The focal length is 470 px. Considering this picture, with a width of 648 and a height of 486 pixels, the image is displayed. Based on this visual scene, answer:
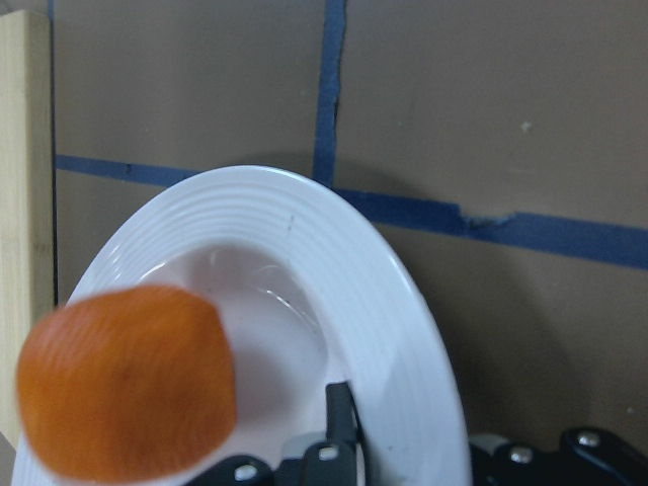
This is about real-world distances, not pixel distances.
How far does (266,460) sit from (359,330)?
3.39 inches

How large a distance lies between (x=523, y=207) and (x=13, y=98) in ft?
1.116

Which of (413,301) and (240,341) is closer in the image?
(413,301)

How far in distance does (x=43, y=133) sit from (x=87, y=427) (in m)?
0.238

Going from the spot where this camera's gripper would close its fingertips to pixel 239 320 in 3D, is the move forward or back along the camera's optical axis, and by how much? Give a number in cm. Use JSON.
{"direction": "forward", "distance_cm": 2.8}

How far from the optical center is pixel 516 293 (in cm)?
13.5

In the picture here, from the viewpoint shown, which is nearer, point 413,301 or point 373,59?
point 413,301

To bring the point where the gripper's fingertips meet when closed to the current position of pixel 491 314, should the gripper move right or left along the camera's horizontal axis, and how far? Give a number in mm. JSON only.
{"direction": "right", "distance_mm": 37}

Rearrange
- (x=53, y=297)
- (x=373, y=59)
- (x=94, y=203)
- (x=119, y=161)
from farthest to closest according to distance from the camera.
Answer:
1. (x=53, y=297)
2. (x=94, y=203)
3. (x=119, y=161)
4. (x=373, y=59)

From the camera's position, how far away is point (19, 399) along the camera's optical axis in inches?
6.56

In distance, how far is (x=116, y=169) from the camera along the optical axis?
27.1 cm

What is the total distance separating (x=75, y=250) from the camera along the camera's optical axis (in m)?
0.314

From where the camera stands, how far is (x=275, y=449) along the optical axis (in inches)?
7.23

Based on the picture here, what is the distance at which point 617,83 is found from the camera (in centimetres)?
11.5

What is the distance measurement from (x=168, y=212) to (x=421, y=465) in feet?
0.456

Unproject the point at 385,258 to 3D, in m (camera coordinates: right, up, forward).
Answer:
(0.016, -0.004, 0.131)

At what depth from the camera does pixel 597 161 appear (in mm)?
119

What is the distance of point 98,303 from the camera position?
0.566 feet

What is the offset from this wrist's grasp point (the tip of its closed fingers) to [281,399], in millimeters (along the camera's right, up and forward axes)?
(-29, -3, 22)

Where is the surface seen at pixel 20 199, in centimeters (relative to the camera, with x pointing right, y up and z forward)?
(-21.4, 3.0, 32.9)

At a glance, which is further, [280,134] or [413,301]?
[280,134]

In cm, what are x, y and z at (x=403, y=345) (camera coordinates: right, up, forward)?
(2.0, -2.7, 12.4)

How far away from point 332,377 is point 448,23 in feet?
0.387

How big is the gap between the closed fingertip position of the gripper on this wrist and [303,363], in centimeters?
2.8

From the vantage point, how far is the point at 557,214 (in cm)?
12.7

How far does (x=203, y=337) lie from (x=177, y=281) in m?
0.035

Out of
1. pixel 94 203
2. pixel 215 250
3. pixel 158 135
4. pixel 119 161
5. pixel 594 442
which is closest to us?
pixel 594 442
